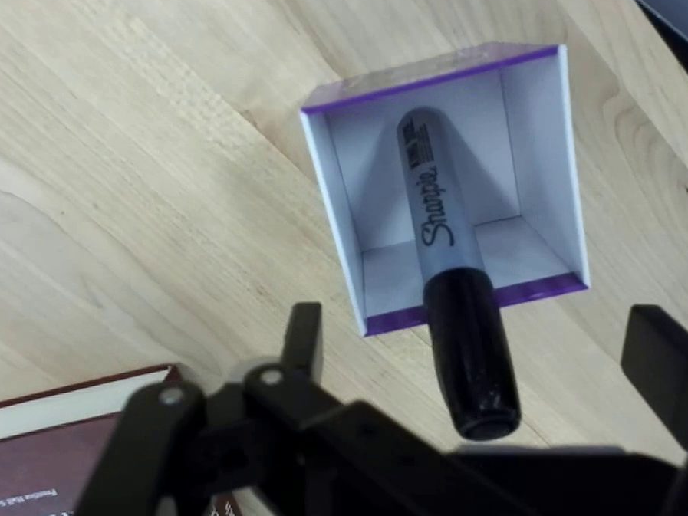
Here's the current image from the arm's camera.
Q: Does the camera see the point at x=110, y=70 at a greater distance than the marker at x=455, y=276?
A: Yes
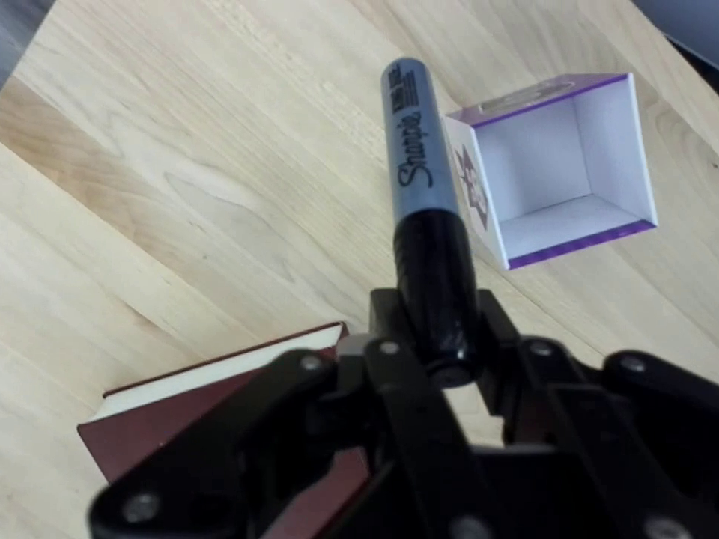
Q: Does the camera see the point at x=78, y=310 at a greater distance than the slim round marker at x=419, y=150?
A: Yes
